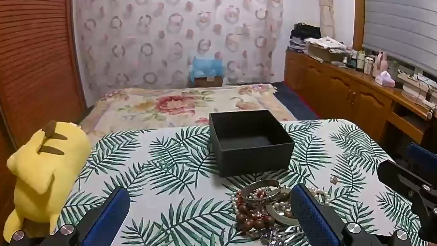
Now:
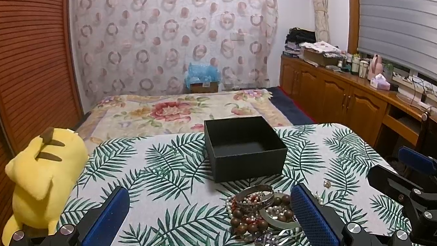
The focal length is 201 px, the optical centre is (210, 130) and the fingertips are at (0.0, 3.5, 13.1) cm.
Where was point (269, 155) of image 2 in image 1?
[276, 149]
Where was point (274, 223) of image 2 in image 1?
[280, 219]
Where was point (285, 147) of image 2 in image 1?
[292, 141]
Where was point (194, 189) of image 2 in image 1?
[199, 183]
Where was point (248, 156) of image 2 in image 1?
[254, 150]
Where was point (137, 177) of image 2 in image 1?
[140, 170]
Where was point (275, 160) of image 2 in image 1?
[281, 154]
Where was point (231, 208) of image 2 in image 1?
[236, 203]
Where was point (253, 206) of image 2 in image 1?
[259, 201]
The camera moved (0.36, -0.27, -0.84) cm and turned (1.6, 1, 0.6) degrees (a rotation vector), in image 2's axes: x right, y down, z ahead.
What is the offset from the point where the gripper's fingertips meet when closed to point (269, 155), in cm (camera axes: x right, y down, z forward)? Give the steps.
Match in image 1: (276, 149)
Lens distortion: small
Without the rotation = (276, 149) rotated by (-1.6, -1, -0.6) degrees = (273, 154)
Disparity in x = 273 - 269 = 4 px, too small to triangulate
Depth by eye ≈ 32.2 cm
Right of the camera ≈ 9.8 cm
Down from the camera ≈ 4.2 cm
From the fingertips = (right, down, depth) - fingertips = (9.8, 4.2, 32.2) - (0.0, 3.5, 13.1) = (9.8, 0.7, 19.1) cm
Is that point where the fingertips would close? no
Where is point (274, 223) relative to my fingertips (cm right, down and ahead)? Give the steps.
Match in image 1: (280, 219)
Lens distortion: too large to triangulate
Depth by eye ≈ 23.0 cm
Right of the camera ≈ 8.2 cm
Down from the camera ≈ 12.0 cm
From the fingertips = (right, down, depth) - fingertips = (8.2, 12.0, 23.0) - (0.0, 3.5, 13.1) = (8.2, 8.5, 9.9) cm
Is that point where the fingertips would close? no
